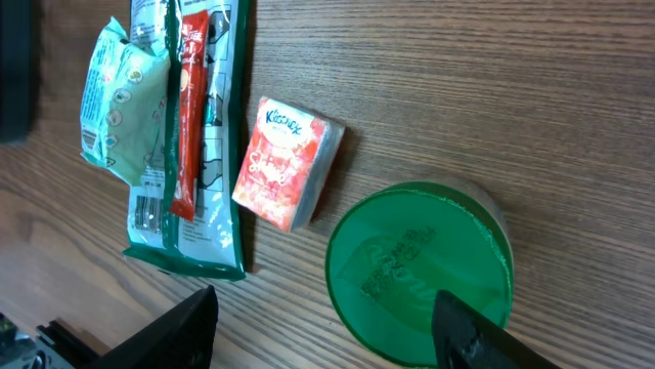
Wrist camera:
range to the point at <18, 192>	0.44 m
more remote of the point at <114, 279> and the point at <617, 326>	The point at <114, 279>
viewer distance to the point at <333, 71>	0.21 m
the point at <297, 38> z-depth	0.22 m
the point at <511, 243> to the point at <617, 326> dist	0.06 m
